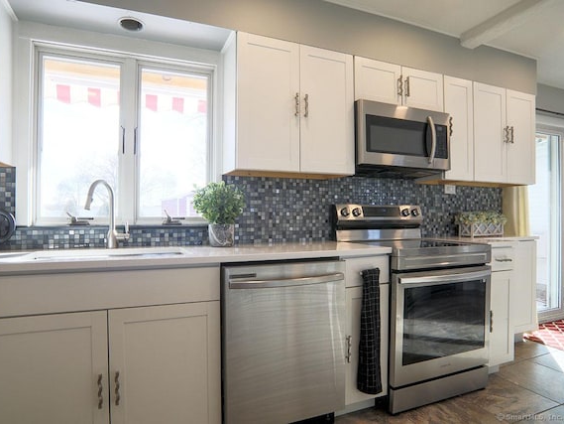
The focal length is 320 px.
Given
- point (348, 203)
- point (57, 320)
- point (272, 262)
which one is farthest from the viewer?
point (348, 203)

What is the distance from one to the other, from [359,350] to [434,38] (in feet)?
7.78

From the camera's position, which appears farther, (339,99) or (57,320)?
(339,99)

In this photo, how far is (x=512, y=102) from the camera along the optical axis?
286 centimetres

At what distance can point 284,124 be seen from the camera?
2.01 meters

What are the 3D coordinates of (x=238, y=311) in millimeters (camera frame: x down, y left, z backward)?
(462, 205, -1502)

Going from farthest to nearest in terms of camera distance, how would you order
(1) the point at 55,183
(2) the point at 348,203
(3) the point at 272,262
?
1. (2) the point at 348,203
2. (1) the point at 55,183
3. (3) the point at 272,262

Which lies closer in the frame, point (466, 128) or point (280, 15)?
point (280, 15)

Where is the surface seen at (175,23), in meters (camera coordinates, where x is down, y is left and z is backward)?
(-1.09, 0.61, -1.85)

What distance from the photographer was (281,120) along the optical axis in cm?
200

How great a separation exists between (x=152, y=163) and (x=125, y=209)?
1.12 ft

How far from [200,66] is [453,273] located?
2.14 m

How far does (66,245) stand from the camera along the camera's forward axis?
182cm

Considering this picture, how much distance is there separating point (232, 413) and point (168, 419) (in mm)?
285

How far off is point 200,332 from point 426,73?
2.39 meters

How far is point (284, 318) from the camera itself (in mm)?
1590

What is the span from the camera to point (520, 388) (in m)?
2.19

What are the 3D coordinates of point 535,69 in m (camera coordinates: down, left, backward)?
(-1.30, -2.31, -3.02)

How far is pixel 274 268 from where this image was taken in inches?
62.0

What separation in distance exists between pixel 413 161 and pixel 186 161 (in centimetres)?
160

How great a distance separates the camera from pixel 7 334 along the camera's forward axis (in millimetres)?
1196

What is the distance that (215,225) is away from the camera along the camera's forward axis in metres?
1.95

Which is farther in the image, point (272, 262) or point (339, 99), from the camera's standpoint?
point (339, 99)
